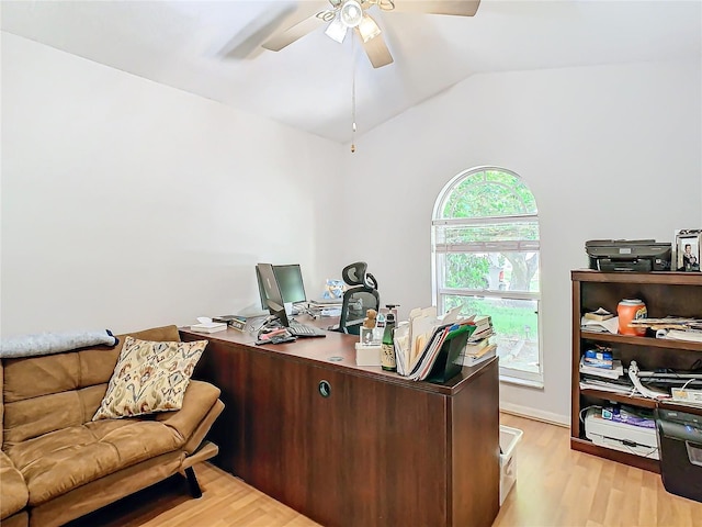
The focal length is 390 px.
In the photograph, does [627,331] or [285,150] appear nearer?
[627,331]

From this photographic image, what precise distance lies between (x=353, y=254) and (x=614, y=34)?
9.16ft

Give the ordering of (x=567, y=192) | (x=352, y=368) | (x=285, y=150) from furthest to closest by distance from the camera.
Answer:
(x=285, y=150) > (x=567, y=192) > (x=352, y=368)

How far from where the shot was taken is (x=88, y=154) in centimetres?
244

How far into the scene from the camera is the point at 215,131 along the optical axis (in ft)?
10.2

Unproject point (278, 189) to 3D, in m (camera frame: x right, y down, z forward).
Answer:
(-0.67, -0.68, 3.64)

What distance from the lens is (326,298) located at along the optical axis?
3910mm

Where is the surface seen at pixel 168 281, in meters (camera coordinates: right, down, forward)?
(-1.31, 0.13, 2.82)

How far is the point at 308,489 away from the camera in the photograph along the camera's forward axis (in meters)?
2.02

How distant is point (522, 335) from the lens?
342 centimetres

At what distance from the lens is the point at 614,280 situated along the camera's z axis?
252 cm

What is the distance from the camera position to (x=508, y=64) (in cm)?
310

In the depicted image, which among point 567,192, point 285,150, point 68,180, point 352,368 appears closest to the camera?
point 352,368

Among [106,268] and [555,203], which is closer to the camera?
[106,268]

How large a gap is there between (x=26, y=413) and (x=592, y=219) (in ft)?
12.2

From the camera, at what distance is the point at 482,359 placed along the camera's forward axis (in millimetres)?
1860

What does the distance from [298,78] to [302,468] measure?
267 cm

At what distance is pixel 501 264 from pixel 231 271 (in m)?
2.33

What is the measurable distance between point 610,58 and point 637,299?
1674 mm

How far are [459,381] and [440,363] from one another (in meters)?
0.10

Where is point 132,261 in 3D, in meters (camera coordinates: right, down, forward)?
(-1.46, -0.01, 2.63)

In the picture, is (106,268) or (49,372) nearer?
(49,372)

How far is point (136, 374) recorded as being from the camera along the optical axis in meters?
2.21
